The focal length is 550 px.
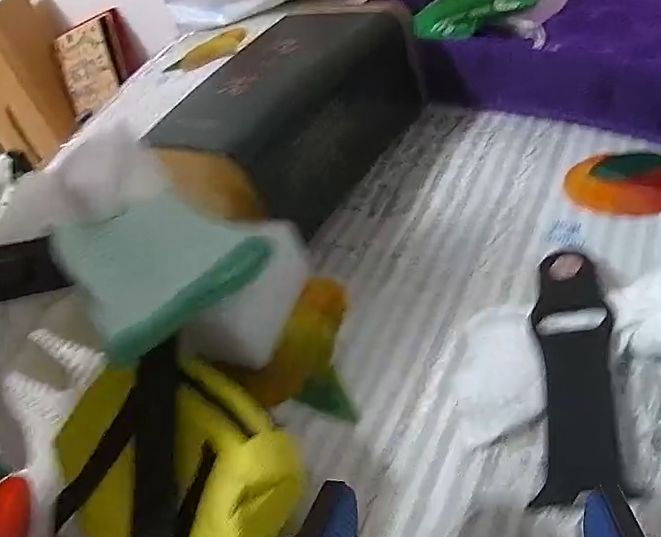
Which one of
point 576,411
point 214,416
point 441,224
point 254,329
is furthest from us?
point 441,224

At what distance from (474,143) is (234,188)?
114 mm

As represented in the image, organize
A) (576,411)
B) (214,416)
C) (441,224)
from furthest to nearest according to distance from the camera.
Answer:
(441,224) > (214,416) > (576,411)

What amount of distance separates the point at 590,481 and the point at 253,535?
0.094 metres

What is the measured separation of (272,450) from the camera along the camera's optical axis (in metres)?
0.143

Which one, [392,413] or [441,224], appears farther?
[441,224]

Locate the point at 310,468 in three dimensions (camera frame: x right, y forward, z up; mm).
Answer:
(-8, 171, -64)

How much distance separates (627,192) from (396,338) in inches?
4.46

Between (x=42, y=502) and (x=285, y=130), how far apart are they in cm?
19.0

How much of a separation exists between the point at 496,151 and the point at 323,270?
0.096 meters

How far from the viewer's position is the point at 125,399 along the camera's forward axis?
0.189 m

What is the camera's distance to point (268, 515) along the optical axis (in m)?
0.134

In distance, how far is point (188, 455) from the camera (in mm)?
163

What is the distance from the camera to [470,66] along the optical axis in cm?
25.2

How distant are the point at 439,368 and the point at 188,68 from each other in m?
0.384

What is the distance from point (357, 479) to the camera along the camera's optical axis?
6.38 inches

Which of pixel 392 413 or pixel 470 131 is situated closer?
pixel 392 413

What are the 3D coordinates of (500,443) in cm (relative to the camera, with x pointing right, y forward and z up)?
(5.0, 15.3, -5.3)

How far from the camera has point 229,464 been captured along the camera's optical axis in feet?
0.471

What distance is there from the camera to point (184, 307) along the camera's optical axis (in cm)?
15.3

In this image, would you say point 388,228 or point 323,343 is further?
point 388,228

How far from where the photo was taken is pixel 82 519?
16.7 cm

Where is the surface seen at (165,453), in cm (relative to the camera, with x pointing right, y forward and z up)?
(-5.6, 16.6, -5.7)
